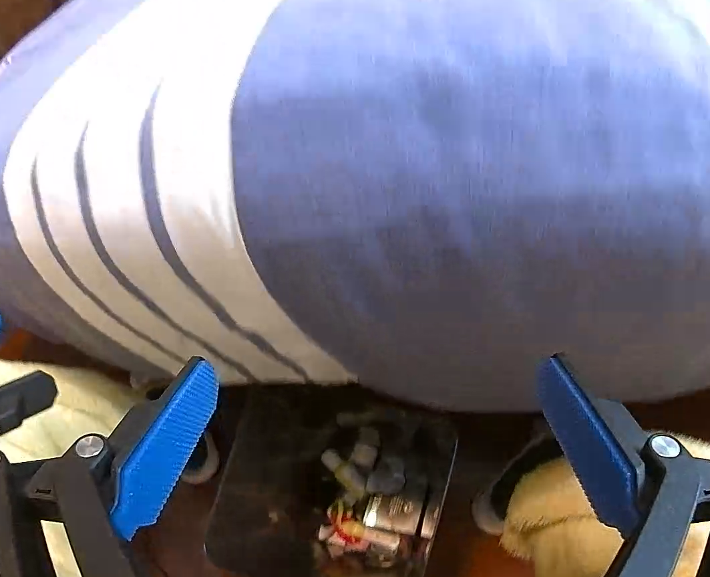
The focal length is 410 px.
- Compare the depth of the surface at (640, 184) and the surface at (24, 190). Which is farther? Reply in plain English.
- The surface at (24, 190), I'd say.
- Kindly provide the distance between the bin at (335, 512) and the surface at (387, 368). I need it in centimeters. Round it. Reply in plain English. Answer not visible if you can't see it.
- My estimate is 35 centimeters.
- Depth reading at the surface at (391, 220), in centimeters? Round it. Reply in plain English.
- Roughly 15 centimeters.
